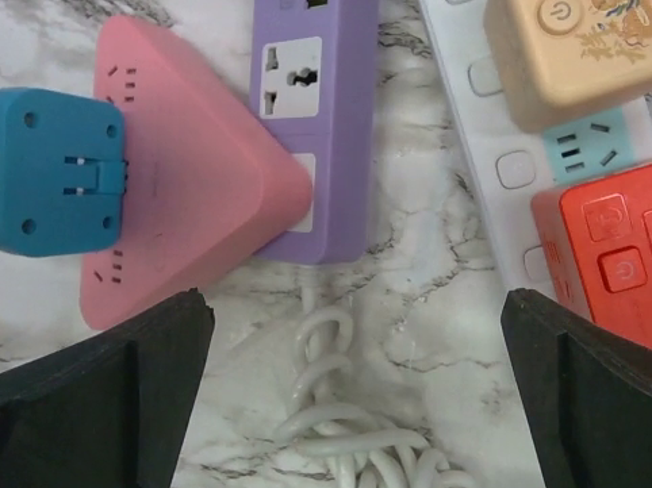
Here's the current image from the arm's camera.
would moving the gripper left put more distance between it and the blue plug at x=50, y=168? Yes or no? no
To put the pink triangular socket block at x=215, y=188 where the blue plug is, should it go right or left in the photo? left
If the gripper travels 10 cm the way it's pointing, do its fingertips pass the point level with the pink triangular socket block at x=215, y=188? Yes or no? yes
